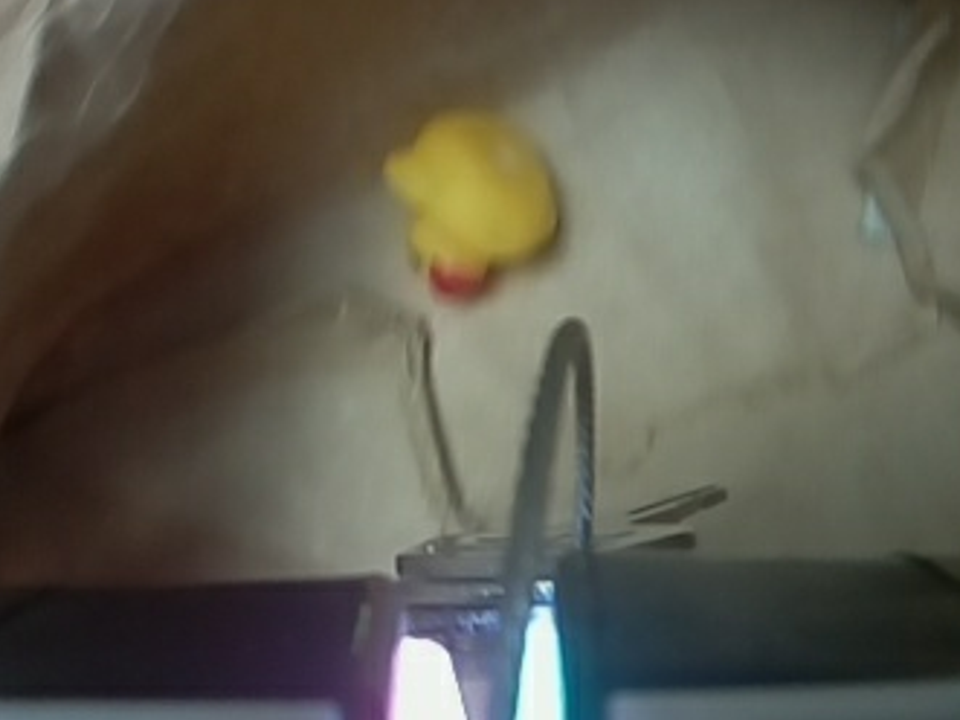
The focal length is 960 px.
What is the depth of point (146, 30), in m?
0.112
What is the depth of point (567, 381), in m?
0.194
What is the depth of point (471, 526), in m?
0.194
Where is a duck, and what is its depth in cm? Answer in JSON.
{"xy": [477, 190], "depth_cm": 18.0}
